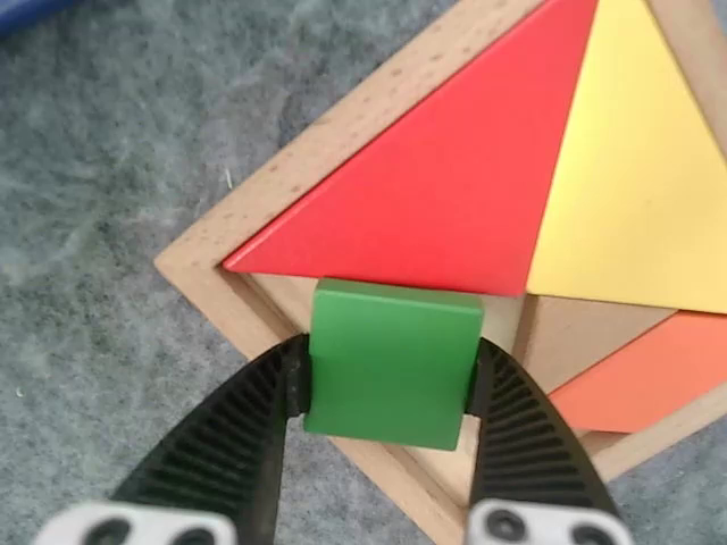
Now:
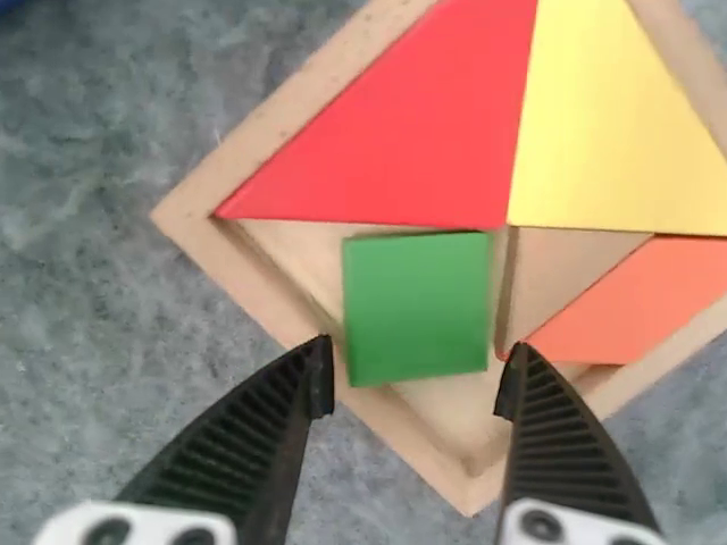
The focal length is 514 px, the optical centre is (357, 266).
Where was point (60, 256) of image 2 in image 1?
[61, 289]
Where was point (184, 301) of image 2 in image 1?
[186, 339]
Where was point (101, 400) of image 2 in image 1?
[99, 429]
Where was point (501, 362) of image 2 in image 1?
hidden
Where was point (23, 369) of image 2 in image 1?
[21, 395]
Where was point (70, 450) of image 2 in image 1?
[68, 472]
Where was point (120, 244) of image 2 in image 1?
[123, 282]
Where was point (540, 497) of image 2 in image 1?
on the gripper
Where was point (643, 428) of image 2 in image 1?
[641, 488]
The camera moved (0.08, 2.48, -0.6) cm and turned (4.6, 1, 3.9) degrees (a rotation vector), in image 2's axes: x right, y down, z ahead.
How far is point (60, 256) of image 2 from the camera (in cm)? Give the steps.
Match in image 1: (61, 289)
Lens distortion: small
Without the rotation = (61, 289) rotated by (-4.6, -1, -3.9) degrees = (50, 352)
Shift in y = 352 - 256 = 96 px
Pixels from centre = 352 - 266 = 86 px
Depth = (focal length * move down - pixels from centre * move ahead) / shift = (514 * 2.48 - 86 * (-0.6)) / 96 = (1274.72 - (-51.6)) / 96 = 1326.32 / 96 = 13.8 cm
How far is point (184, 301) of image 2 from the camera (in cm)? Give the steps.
Match in image 1: (186, 339)
Lens distortion: small
Without the rotation = (186, 339) rotated by (-4.6, -1, -3.9) degrees = (180, 394)
Shift in y = 394 - 301 = 93 px
Pixels from centre = 394 - 266 = 128 px
Depth = (focal length * move down - pixels from centre * move ahead) / shift = (514 * 2.48 - 128 * (-0.6)) / 93 = (1274.72 - (-76.8)) / 93 = 1351.52 / 93 = 14.5 cm
